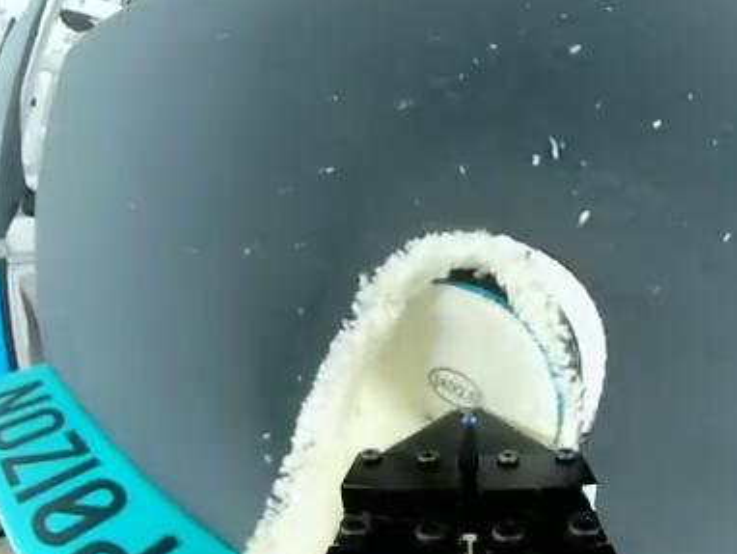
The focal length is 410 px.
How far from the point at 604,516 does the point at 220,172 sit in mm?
226

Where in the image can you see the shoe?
(419, 354)

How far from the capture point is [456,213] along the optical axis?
134 millimetres

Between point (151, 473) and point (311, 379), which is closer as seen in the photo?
point (311, 379)

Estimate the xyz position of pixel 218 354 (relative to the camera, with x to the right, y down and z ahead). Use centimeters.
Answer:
(-8.0, 3.9, 20.2)

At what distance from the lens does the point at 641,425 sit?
0.110 meters

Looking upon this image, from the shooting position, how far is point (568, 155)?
0.373ft

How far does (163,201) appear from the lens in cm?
21.6

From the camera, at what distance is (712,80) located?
85 mm

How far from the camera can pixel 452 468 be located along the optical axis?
0.082 metres

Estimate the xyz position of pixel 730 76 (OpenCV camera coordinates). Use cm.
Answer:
(11.3, -6.9, 8.2)

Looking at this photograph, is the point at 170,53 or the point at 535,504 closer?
the point at 535,504

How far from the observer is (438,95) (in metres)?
0.132

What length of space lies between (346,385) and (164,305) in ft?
0.538

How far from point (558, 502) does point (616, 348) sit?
6.7 cm

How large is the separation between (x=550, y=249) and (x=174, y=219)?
0.632ft

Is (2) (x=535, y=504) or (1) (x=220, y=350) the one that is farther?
(1) (x=220, y=350)

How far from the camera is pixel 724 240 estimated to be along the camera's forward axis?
0.298 ft
